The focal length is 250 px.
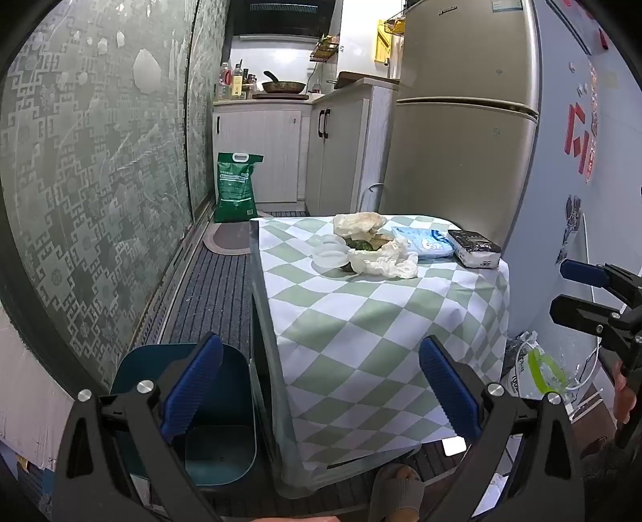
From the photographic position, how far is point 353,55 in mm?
1071

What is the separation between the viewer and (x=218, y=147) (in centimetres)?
125.9

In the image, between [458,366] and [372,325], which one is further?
[372,325]

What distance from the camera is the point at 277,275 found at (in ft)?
0.701

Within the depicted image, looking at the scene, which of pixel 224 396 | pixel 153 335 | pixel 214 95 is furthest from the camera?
pixel 214 95

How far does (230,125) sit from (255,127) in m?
0.150

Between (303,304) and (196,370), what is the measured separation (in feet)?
0.360

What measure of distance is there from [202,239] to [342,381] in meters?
1.176

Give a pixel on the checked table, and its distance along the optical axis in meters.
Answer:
(361,321), 0.177 meters

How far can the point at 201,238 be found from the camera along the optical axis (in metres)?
1.126

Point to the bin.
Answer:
(216, 421)

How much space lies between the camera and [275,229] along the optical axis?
0.902 feet

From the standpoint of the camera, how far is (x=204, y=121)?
1167 millimetres

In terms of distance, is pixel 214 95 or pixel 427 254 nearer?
pixel 427 254

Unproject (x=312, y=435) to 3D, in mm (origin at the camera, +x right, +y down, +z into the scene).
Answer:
(-5, 144, 174)

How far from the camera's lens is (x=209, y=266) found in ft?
3.293

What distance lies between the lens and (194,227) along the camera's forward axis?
1.053m

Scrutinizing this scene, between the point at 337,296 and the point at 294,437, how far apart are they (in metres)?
0.130

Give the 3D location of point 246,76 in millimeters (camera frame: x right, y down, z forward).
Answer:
(-467, -1233, 1205)

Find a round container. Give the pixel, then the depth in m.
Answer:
(330, 257), 0.266 m
